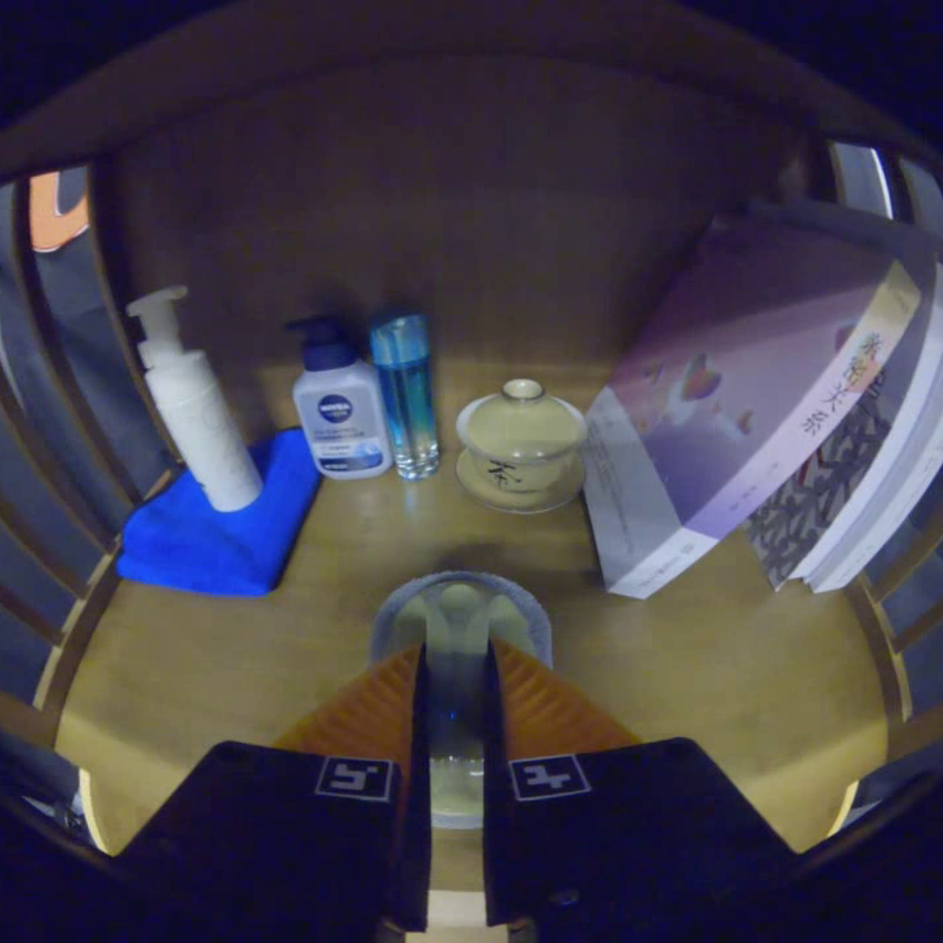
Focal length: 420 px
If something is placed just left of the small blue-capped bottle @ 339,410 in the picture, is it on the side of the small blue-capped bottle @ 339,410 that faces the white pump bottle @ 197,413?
yes
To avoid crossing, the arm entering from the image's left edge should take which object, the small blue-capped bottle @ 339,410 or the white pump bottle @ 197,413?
the white pump bottle
